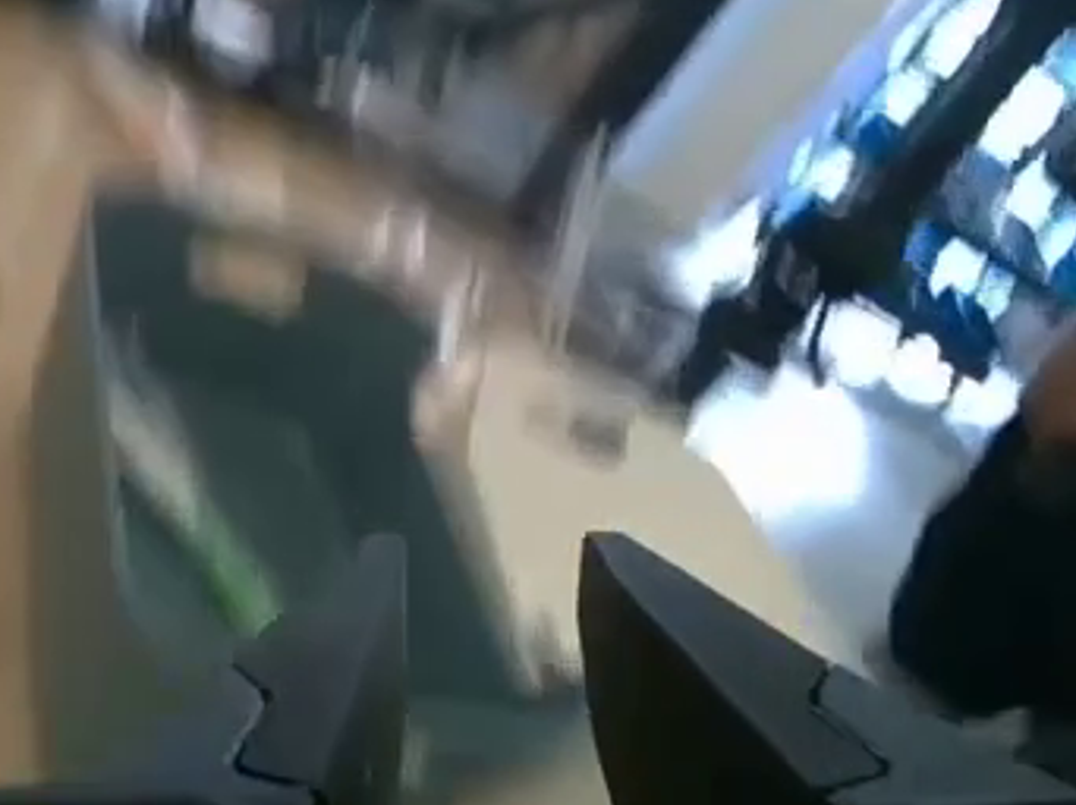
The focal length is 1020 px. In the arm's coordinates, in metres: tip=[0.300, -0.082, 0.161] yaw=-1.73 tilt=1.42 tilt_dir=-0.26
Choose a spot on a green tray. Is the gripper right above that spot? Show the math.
Green tray: pixel (190, 532)
Spot straight below the gripper: below the image
Error right in the image ≈ 0.002 m
Error up in the image ≈ 0.183 m
Image right, in the arm's axes = (cos(yaw), sin(yaw)) = (cos(-1.73), sin(-1.73)) = (-0.159, -0.987)
Image up, in the arm's axes = (-sin(yaw), cos(yaw)) = (0.987, -0.159)
Move = error right × image right + error up × image up = 0.002 × (-0.159, -0.987) + 0.183 × (0.987, -0.159) = (0.180, -0.031) m
Target = tip + move = (0.300, -0.082) + (0.180, -0.031) = (0.480, -0.113) m
Distance to move = √(0.180² + (-0.031)²) = 0.183 m
Lined up (within 0.02 m)? 0.183 ≥ 0.02, so no
